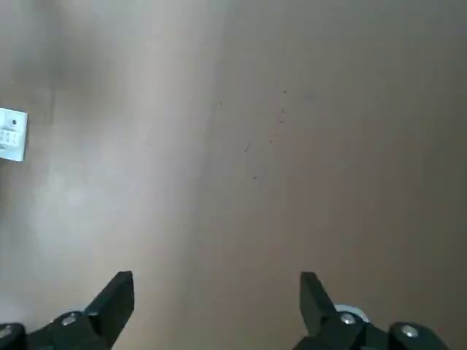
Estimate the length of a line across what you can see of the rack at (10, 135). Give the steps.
Real size ≈ 10.2 cm
Edge pixels: (10, 160), (14, 110)
Size in pixels = √((14 − 10)² + (160 − 110)²) = 50 px
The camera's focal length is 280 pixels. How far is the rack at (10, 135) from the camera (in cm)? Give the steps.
Depth = focal length × real size ÷ size in pixels = 280 × 10.2 ÷ 50 = 57.1 cm
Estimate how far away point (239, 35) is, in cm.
52.3
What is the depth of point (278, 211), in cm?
56.2
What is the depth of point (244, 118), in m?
0.542
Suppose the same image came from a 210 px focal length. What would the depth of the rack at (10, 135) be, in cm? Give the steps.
Depth = focal length × real size ÷ size in pixels = 210 × 10.2 ÷ 50 = 42.8 cm
